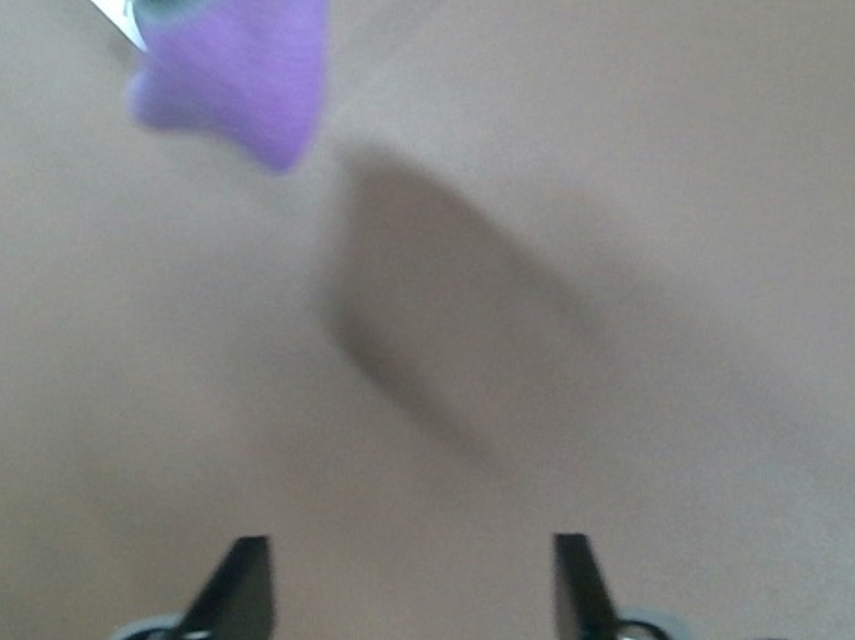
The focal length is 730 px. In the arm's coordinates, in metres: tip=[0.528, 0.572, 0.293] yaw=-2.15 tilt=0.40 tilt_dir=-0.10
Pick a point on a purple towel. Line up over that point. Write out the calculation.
Purple towel: at (229, 8)
Spot straight below the gripper: (532, 504)
Error right in the image ≈ -0.108 m
Error up in the image ≈ 0.222 m
Image right, in the arm's axes = (cos(yaw), sin(yaw)) = (cos(-2.15), sin(-2.15)) = (-0.547, -0.837)
Image up, in the arm's axes = (-sin(yaw), cos(yaw)) = (0.837, -0.547)
Move = error right × image right + error up × image up = -0.108 × (-0.547, -0.837) + 0.222 × (0.837, -0.547) = (0.245, -0.031) m
Goal = tip + move = (0.528, 0.572) + (0.245, -0.031) = (0.773, 0.541) m
Distance to move = √(0.245² + (-0.031)²) = 0.247 m
Already lined up (within 0.02 m)? 0.247 ≥ 0.02, so no
